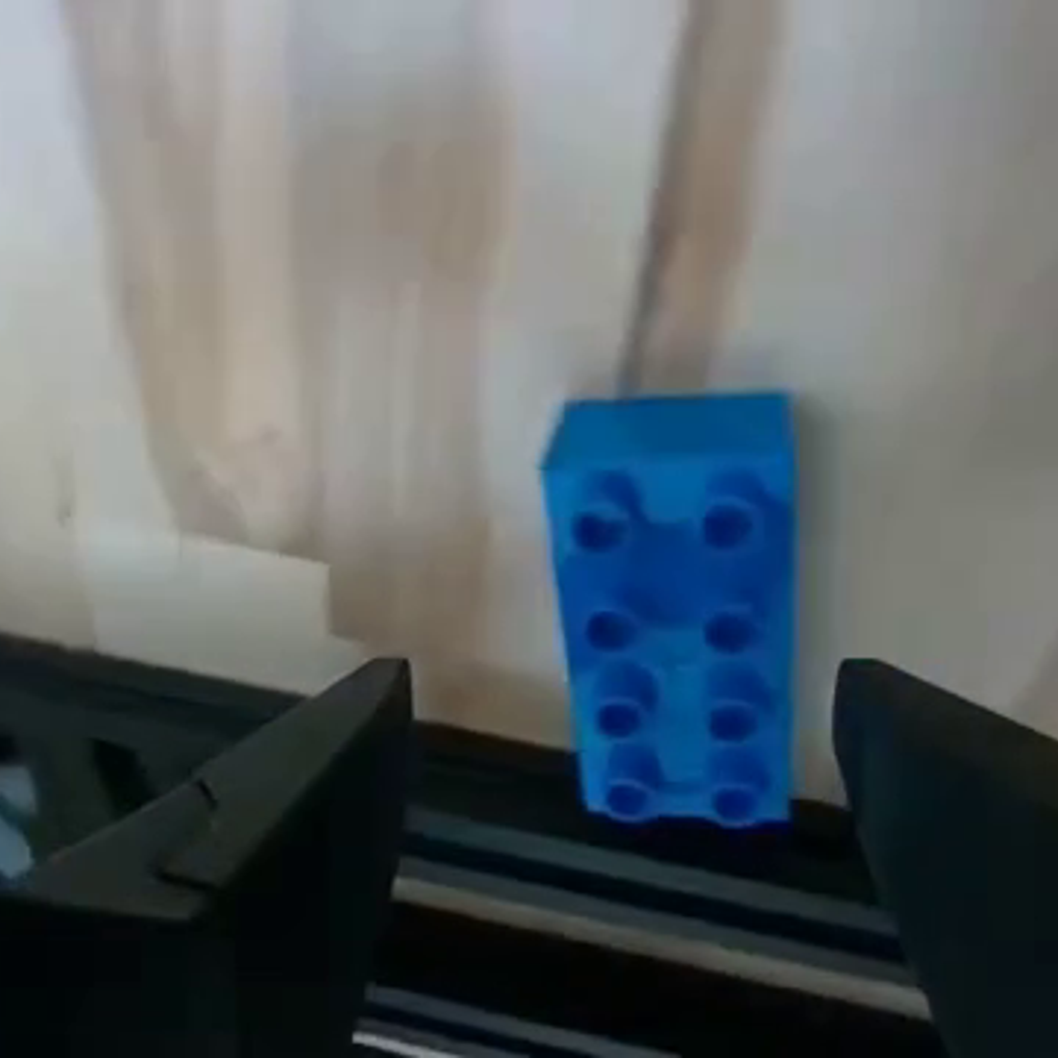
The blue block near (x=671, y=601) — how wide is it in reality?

0.032 m

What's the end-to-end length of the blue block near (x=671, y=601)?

0.066 m

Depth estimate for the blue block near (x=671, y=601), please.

0.129 m

